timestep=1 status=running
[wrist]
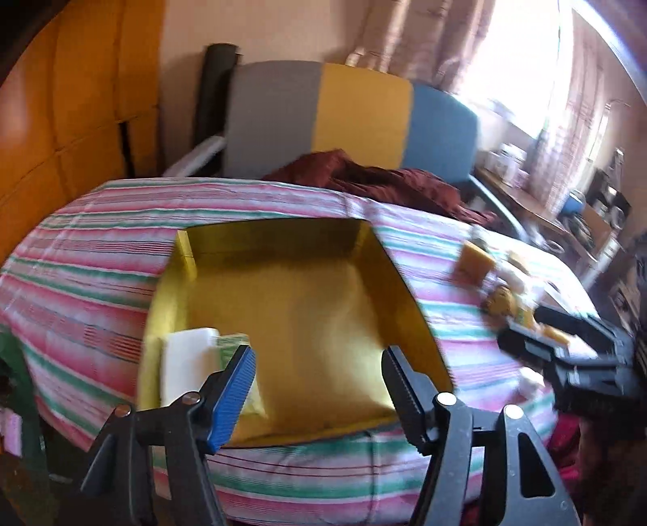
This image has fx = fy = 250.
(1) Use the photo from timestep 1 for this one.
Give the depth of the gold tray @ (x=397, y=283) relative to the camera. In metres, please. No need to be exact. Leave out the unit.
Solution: 0.29
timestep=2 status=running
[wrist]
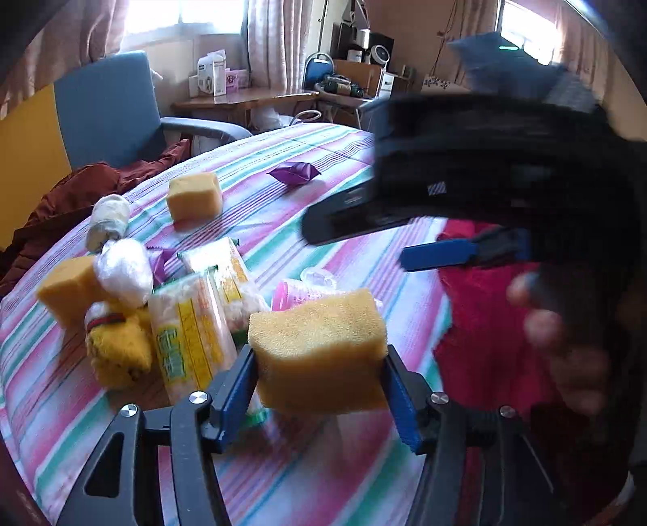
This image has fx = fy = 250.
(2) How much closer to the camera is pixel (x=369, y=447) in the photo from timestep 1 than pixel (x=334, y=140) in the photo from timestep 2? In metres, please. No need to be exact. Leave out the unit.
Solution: 0.29
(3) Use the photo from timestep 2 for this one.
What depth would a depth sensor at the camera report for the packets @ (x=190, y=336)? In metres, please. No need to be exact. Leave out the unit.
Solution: 0.13
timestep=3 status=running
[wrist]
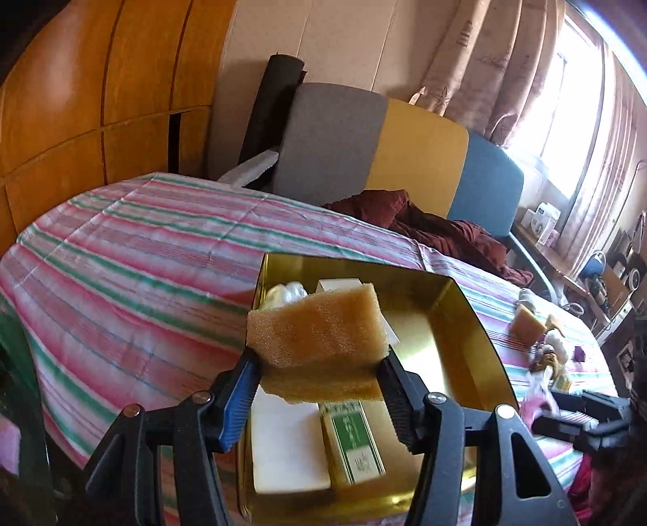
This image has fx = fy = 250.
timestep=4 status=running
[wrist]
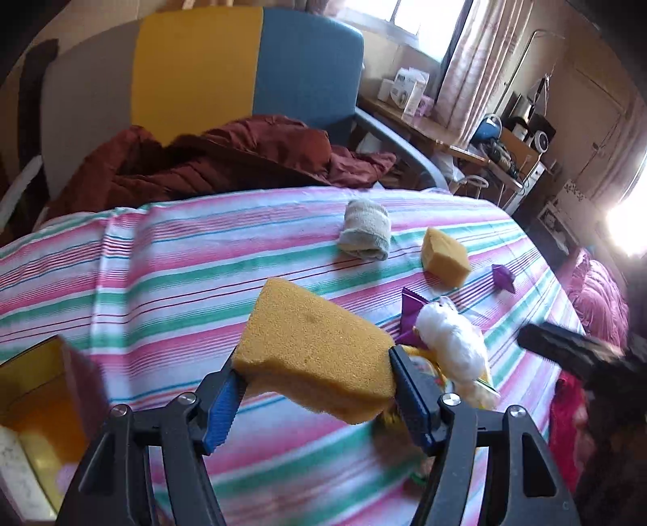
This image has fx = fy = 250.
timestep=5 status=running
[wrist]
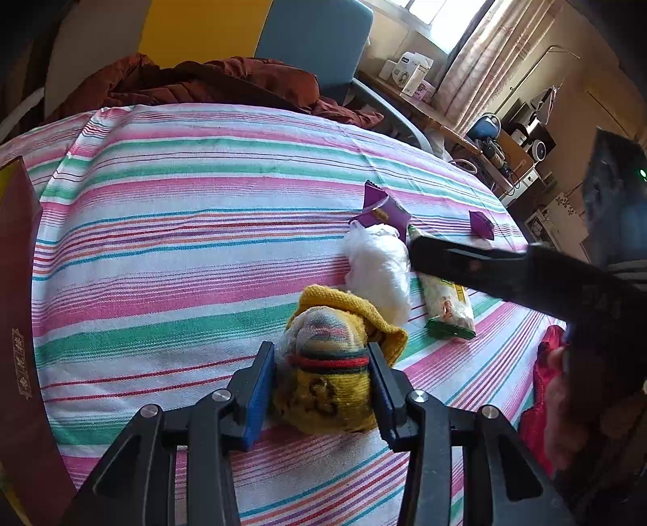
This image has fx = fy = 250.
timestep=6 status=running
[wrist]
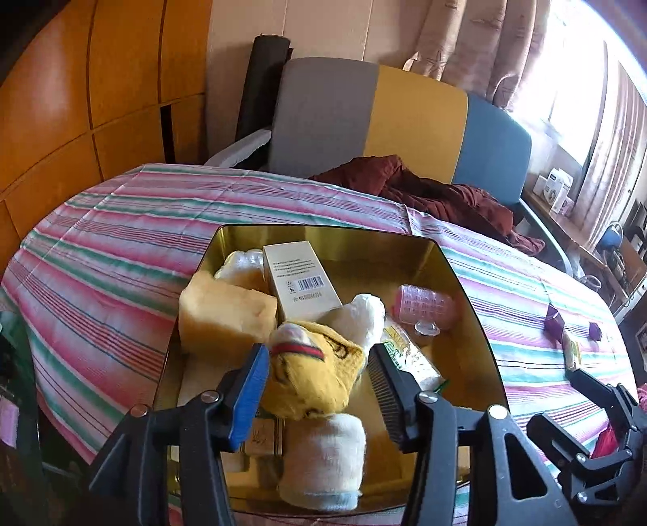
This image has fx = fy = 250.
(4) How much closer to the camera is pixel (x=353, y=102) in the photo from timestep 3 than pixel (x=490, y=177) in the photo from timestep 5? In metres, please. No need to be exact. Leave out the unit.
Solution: 0.62
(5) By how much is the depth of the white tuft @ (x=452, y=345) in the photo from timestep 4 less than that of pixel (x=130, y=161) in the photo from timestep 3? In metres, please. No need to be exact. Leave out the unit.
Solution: 0.48
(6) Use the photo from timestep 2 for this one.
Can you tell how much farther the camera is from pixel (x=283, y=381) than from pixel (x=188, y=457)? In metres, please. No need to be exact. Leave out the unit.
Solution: 0.06
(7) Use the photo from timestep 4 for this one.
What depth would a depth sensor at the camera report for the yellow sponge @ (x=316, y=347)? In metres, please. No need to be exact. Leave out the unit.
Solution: 0.10
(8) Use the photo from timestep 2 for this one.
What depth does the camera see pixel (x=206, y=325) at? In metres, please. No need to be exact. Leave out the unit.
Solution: 0.14
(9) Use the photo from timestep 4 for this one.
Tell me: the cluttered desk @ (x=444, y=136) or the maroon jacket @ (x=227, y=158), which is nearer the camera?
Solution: maroon jacket
